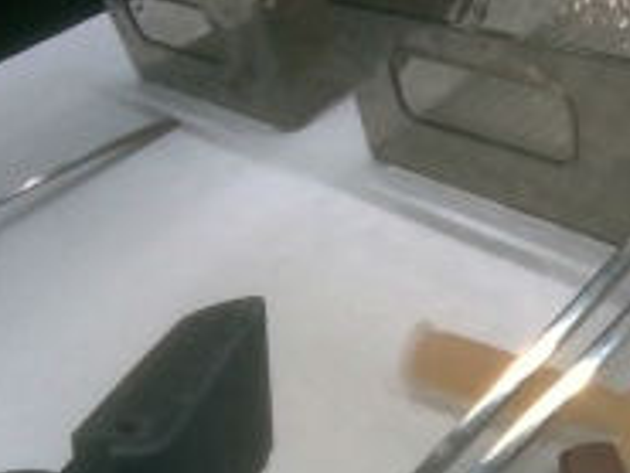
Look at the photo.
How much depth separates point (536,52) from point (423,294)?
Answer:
approx. 35mm
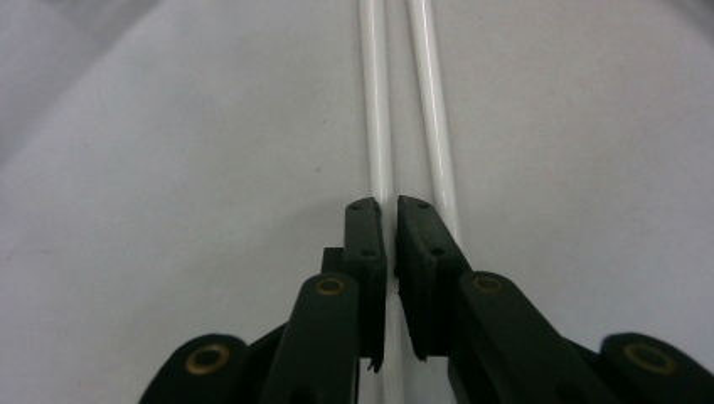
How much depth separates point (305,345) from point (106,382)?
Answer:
approx. 52mm
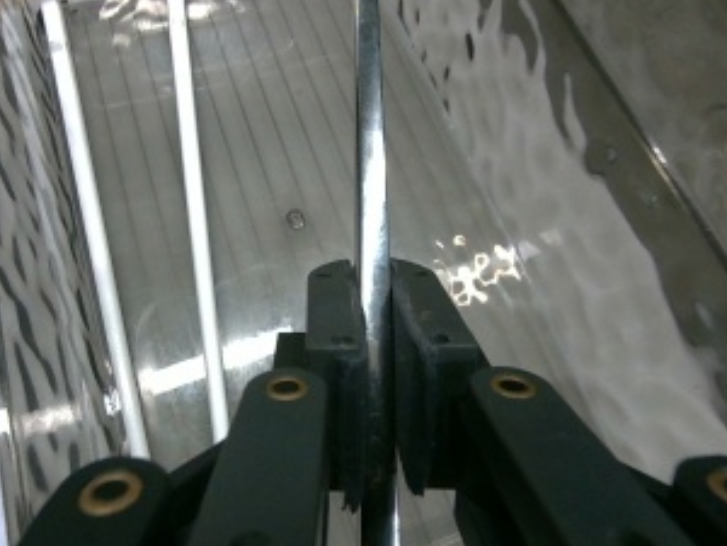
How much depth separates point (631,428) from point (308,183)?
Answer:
approx. 31mm
